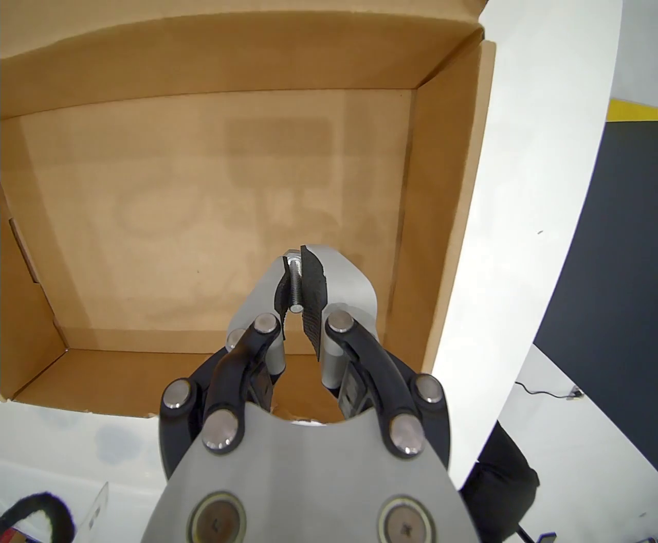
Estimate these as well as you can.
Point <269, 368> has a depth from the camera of 8.6 cm.
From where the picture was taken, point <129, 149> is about 16.1 cm away.
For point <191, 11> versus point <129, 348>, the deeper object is point <129, 348>.
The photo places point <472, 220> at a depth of 17.4 cm.
